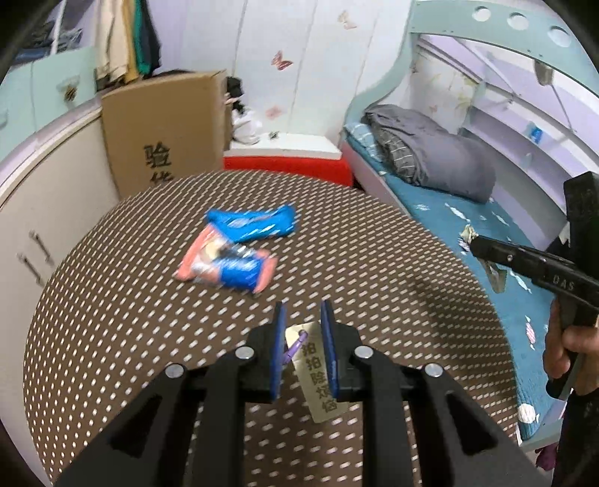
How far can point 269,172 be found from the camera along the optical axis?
339mm

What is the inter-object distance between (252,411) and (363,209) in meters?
0.28

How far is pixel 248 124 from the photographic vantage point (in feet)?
3.58

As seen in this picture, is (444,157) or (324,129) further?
(324,129)

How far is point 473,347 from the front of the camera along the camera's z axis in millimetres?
180

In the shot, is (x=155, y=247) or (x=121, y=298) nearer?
(x=121, y=298)

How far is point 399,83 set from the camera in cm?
118.5

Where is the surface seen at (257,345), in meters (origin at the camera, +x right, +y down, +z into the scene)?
(-0.017, 0.037, 0.085)

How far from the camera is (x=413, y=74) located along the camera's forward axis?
1.14 m

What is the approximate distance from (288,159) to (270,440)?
123.9 centimetres

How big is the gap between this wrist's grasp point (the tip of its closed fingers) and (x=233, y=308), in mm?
77

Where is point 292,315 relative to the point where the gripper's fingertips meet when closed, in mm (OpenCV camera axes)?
(-7, 19, 57)

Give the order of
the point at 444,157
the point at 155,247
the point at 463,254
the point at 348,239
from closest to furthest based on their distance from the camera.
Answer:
the point at 155,247, the point at 348,239, the point at 463,254, the point at 444,157

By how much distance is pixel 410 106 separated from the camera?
4.373 feet

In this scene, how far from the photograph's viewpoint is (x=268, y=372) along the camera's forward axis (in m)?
0.07

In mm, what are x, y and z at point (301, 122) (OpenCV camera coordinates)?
(4, -842, 1355)

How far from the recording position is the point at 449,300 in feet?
0.73

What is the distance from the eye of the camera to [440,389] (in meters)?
0.05

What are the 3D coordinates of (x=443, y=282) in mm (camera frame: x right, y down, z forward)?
(174, 38, 241)

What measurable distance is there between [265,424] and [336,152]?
1340 mm

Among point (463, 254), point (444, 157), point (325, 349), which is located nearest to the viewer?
point (325, 349)

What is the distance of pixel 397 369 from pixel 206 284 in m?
0.17

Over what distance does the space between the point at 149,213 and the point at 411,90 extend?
5.906 feet

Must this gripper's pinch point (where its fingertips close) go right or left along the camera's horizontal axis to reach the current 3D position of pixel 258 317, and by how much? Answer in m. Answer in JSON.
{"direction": "left", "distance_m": 0.035}

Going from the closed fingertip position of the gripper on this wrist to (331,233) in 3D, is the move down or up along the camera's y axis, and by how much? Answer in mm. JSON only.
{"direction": "up", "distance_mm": 54}

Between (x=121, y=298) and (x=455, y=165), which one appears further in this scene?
(x=455, y=165)

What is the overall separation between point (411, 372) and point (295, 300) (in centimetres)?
13.6
